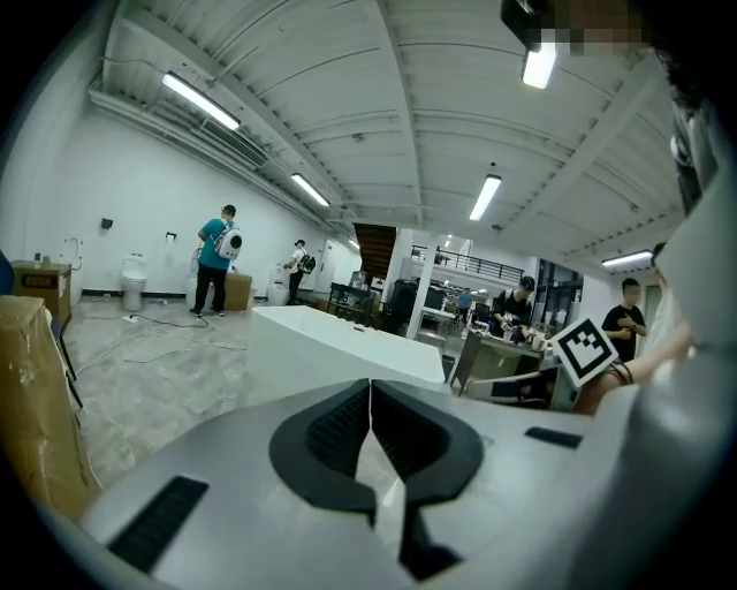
the spot at 251,175 depth estimate (meters): 2.6
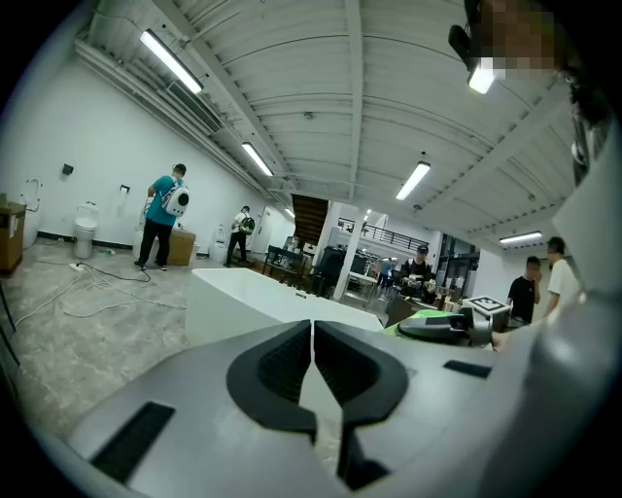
the spot at 265,186 depth estimate (meters): 4.8
